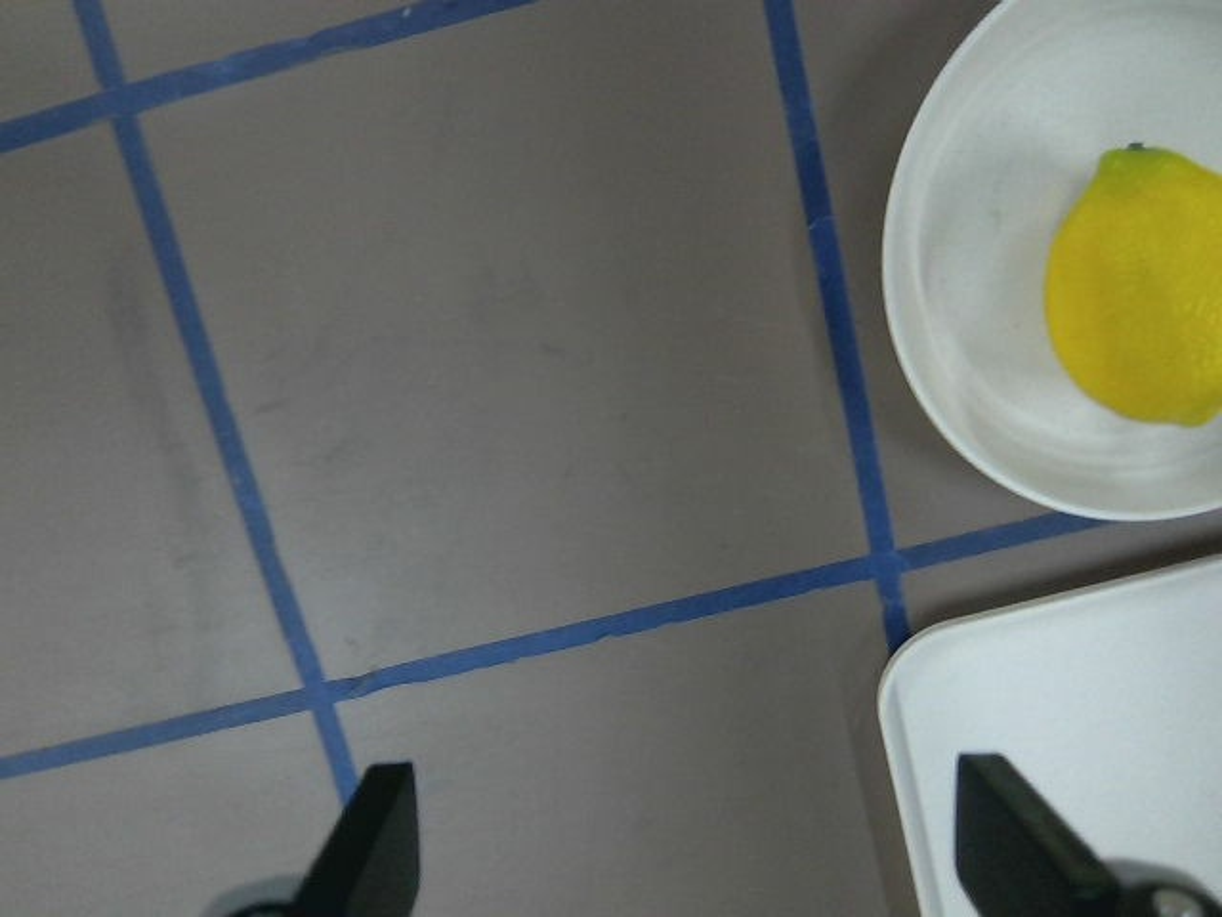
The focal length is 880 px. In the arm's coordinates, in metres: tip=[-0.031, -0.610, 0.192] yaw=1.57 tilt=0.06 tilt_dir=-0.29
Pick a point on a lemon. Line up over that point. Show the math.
Lemon: pixel (1135, 262)
Spot straight below the gripper: (655, 531)
Error right in the picture ≈ 0.146 m
Error up in the picture ≈ 0.097 m
Picture right, in the arm's axes = (cos(yaw), sin(yaw)) = (cos(1.57), sin(1.57)) = (0.001, 1.000)
Picture up, in the arm's axes = (-sin(yaw), cos(yaw)) = (-1.000, 0.001)
Move = error right × picture right + error up × picture up = 0.146 × (0.001, 1.000) + 0.097 × (-1.000, 0.001) = (-0.097, 0.146) m
Goal = tip + move = (-0.031, -0.610) + (-0.097, 0.146) = (-0.128, -0.464) m
Length of the move = √((-0.097)² + 0.146²) = 0.175 m
Lined up already (within 0.02 m)? 0.175 ≥ 0.02, so no
